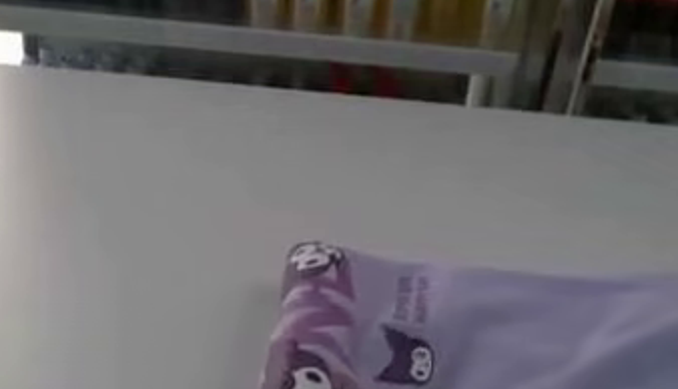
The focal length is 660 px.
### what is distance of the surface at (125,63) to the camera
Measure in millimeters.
1247 millimeters

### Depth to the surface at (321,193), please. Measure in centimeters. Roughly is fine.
41 centimeters

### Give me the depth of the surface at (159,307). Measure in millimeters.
293 millimeters

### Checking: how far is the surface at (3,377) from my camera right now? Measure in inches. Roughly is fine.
10 inches

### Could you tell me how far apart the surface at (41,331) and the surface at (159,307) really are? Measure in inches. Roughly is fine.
2 inches

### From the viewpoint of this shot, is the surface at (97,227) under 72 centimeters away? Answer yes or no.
yes

